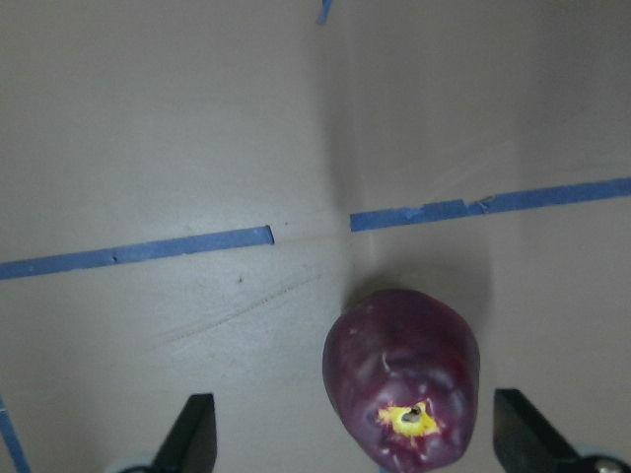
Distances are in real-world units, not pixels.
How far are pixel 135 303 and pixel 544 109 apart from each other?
0.239 metres

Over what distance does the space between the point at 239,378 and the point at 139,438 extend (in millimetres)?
80

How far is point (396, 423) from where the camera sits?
18.7 cm

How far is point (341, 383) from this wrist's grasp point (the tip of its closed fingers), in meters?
0.042

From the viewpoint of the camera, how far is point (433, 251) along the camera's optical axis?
246mm

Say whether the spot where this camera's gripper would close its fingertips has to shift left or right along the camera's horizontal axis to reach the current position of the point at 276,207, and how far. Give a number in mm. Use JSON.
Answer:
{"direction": "left", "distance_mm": 33}

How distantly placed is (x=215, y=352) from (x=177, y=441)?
0.155 metres

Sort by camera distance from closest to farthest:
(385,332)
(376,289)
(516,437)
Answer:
(516,437)
(385,332)
(376,289)

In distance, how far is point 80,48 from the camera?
0.728 feet

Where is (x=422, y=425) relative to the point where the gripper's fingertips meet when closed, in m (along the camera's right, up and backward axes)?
(0.031, -0.019, -0.026)

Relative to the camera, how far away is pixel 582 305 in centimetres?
25.2

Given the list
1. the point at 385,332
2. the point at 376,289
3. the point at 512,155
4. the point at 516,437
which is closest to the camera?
the point at 516,437

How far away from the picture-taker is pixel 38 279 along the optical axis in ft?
0.852

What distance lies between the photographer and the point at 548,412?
0.273 metres

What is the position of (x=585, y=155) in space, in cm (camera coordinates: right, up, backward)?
(13.3, 4.1, -22.8)

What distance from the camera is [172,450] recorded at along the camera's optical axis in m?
0.113

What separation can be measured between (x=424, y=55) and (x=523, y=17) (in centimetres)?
4.7

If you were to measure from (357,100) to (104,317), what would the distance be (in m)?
0.187

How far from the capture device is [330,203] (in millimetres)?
240

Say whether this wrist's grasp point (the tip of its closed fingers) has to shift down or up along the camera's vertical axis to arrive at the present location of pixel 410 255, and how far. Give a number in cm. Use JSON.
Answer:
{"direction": "up", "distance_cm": 4.7}

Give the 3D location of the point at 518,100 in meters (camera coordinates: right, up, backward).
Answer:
(0.097, 0.066, -0.221)

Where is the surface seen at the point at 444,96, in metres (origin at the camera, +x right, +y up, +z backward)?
(0.061, 0.068, -0.222)

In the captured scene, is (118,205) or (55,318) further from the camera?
(55,318)

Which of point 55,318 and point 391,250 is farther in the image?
point 55,318

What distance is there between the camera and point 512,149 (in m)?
0.228

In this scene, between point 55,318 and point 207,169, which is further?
point 55,318

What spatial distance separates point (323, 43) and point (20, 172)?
0.564 feet
